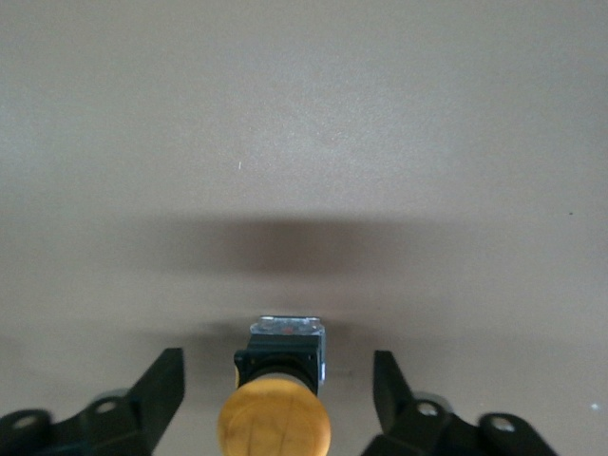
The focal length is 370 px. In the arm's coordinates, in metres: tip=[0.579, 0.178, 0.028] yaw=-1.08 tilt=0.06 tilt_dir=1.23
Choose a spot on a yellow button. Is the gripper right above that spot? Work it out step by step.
Yellow button: at (273, 417)
Going straight down, the gripper lands at: (282, 363)
Offset right in the image ≈ 0.000 m
Offset up in the image ≈ 0.001 m
Image right, in the arm's axes = (cos(yaw), sin(yaw)) = (cos(-1.08), sin(-1.08)) = (0.471, -0.882)
Image up, in the arm's axes = (-sin(yaw), cos(yaw)) = (0.882, 0.471)
Move = offset right × image right + offset up × image up = 0.000 × (0.471, -0.882) + 0.001 × (0.882, 0.471) = (0.001, 0.000) m
Goal = tip + move = (0.579, 0.178) + (0.001, 0.000) = (0.580, 0.178) m
Distance to move = √(0.001² + 0.000²) = 0.001 m
Lined up (within 0.02 m)? 0.001 < 0.02, so yes
